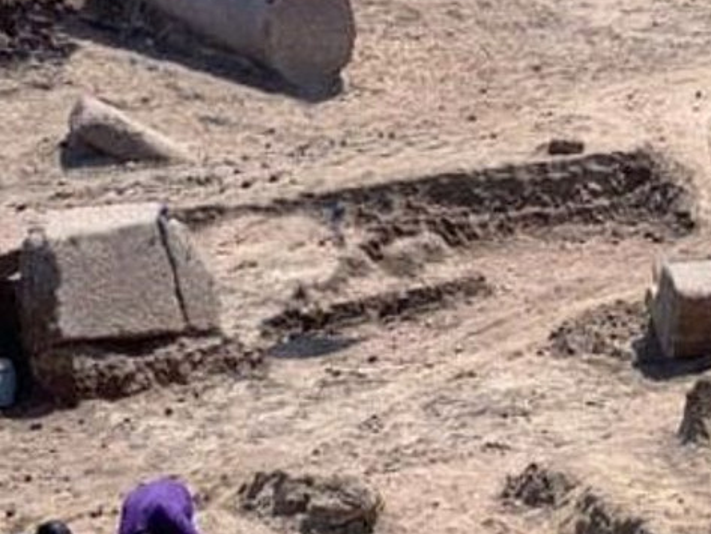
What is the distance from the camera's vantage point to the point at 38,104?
62.8 ft

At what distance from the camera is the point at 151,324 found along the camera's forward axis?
14.3 meters

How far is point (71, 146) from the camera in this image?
17777 millimetres

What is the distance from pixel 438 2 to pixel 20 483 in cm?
942

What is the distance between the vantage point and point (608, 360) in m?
14.2

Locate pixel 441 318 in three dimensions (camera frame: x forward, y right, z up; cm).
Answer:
(1512, 50, -30)

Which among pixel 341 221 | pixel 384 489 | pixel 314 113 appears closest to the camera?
pixel 384 489

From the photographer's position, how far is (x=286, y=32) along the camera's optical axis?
19.4 m

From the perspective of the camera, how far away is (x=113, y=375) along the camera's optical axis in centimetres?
1411

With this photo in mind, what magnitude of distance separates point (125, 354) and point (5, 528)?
80.2 inches

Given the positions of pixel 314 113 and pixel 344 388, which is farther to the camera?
pixel 314 113

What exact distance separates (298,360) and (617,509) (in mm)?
3445

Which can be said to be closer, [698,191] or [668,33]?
[698,191]

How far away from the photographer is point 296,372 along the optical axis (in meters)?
14.4

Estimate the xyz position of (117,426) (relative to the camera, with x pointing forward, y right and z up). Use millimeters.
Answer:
(13784, -1249, -841)

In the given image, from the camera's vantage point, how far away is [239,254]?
15425 millimetres

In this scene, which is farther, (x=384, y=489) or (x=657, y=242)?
(x=657, y=242)

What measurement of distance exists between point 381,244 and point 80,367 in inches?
96.9

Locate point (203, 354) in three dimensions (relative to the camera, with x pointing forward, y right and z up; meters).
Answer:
(14.35, -0.83, -0.48)

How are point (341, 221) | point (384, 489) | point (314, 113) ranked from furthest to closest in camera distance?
1. point (314, 113)
2. point (341, 221)
3. point (384, 489)

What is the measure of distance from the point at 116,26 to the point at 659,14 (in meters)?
4.40

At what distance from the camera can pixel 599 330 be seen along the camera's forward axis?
47.9 feet

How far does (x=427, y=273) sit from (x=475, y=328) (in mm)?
830
